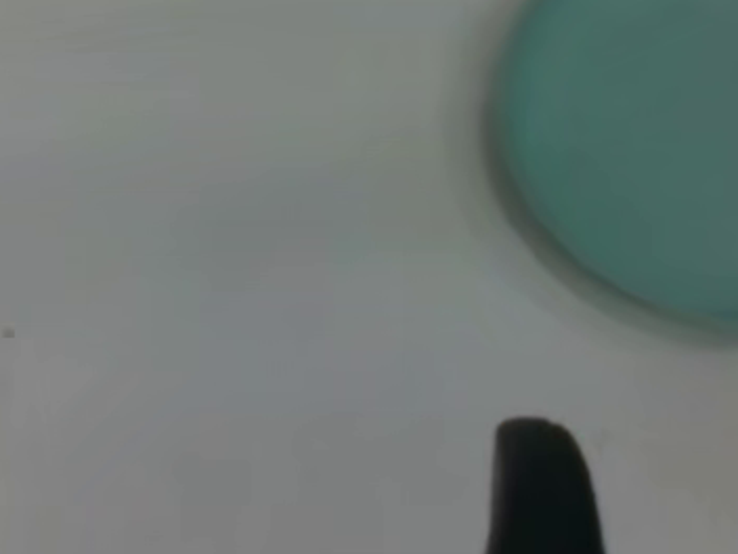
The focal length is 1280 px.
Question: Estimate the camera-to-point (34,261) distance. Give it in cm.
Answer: 51.6

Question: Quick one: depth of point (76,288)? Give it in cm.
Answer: 51.3

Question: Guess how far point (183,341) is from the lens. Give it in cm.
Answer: 50.7

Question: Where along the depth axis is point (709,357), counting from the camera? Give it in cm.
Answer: 51.3

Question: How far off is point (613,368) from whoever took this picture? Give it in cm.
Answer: 51.0

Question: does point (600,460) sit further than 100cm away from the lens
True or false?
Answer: false

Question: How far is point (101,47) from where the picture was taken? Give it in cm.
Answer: 55.5

